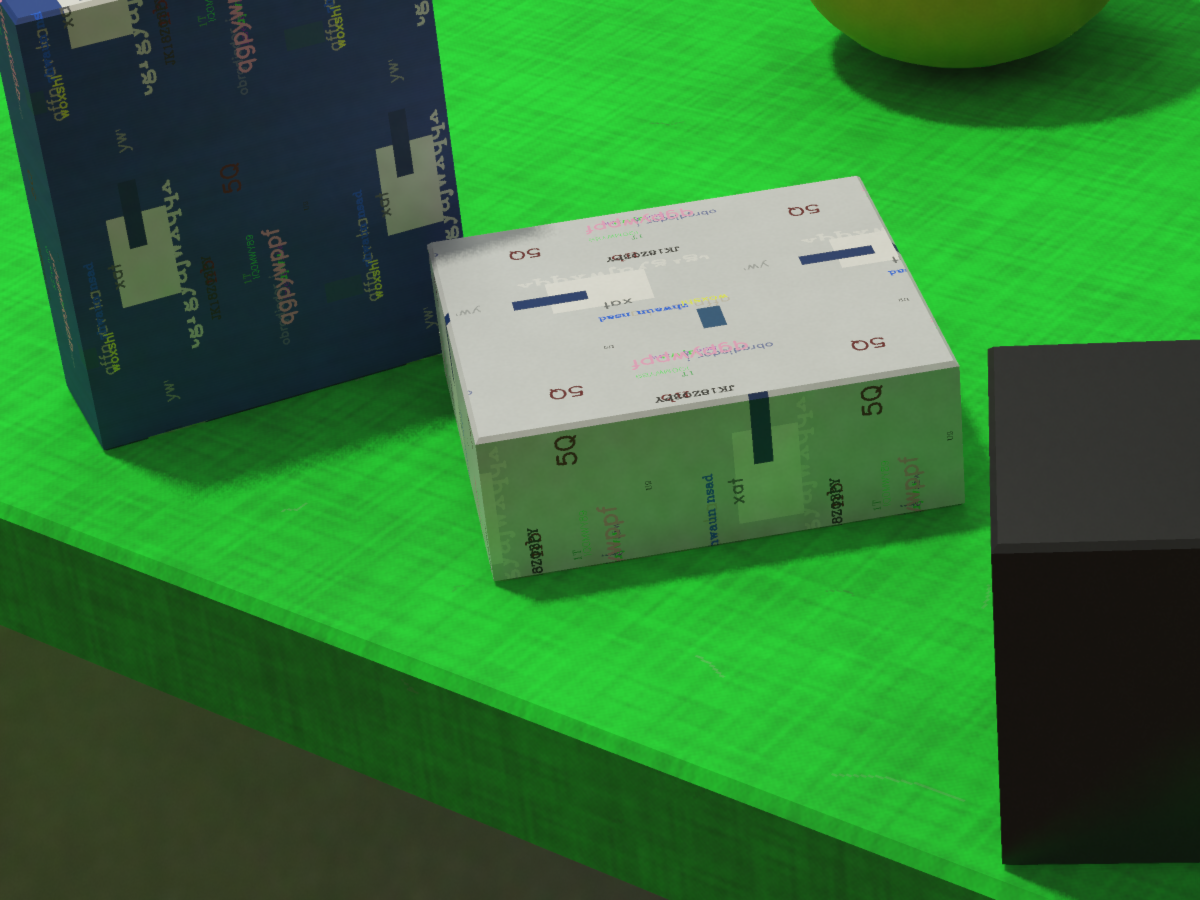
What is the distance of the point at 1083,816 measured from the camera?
445mm

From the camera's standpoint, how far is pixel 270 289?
0.57m

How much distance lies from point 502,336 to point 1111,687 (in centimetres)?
14.9

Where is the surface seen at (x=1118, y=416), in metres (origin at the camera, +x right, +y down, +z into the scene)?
(0.074, -0.005, 0.449)

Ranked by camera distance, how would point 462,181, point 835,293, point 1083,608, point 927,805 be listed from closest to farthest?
1. point 1083,608
2. point 927,805
3. point 835,293
4. point 462,181

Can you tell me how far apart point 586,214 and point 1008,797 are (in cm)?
22.8

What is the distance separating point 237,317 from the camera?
1.887 feet

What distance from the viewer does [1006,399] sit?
45.6cm

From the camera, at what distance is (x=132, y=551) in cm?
54.8

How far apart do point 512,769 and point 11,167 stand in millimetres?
243

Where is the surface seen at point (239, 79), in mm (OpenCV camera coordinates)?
(-64, -66, 554)

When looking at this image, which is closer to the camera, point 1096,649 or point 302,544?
point 1096,649

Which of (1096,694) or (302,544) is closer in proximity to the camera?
(1096,694)

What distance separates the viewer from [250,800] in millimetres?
1240

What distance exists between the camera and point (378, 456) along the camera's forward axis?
0.57 metres

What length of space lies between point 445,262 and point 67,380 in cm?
8.1

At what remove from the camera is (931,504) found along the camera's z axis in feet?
1.75

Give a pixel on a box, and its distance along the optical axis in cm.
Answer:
[694,377], 52.3 cm
